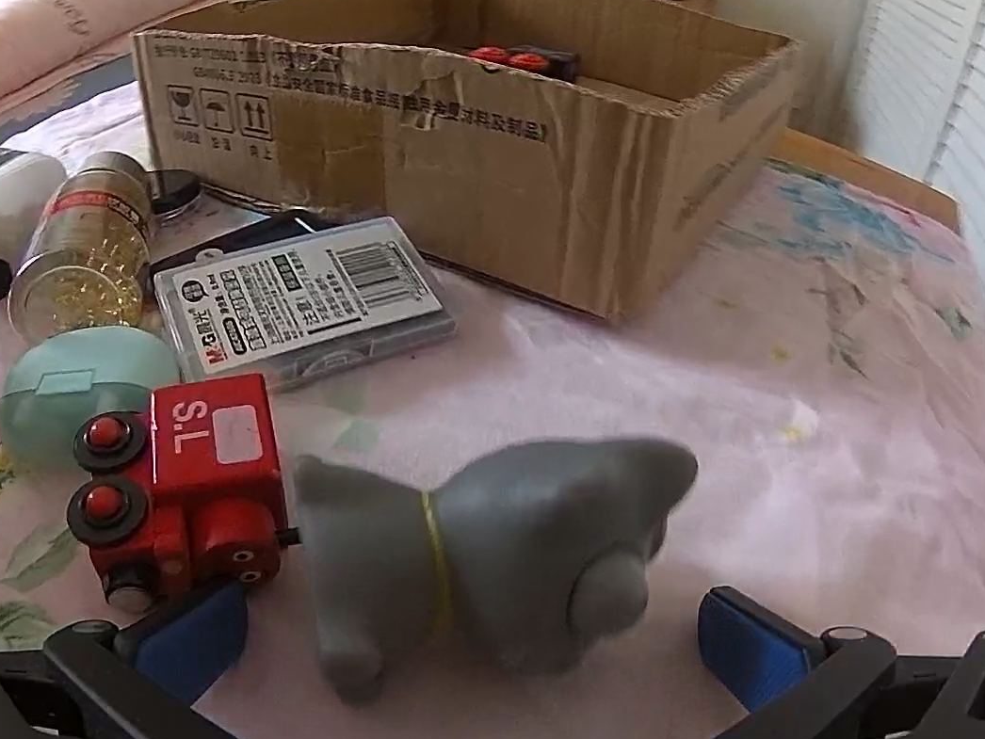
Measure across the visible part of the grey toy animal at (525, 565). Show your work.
Real size ≈ 6.3 cm
Edges: (310, 582), (656, 555)
Apparent size = √((656 - 310)² + (582 - 555)²) = 347 px
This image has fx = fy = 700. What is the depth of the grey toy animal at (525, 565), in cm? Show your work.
Depth = focal length × real size / apparent size = 700 × 6.3 / 347 = 12.7 cm
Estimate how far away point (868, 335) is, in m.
0.233
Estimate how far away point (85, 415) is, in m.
0.165
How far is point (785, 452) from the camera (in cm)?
18.8
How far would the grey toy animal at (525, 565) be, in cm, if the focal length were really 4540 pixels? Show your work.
Depth = focal length × real size / apparent size = 4540 × 6.3 / 347 = 82.4 cm
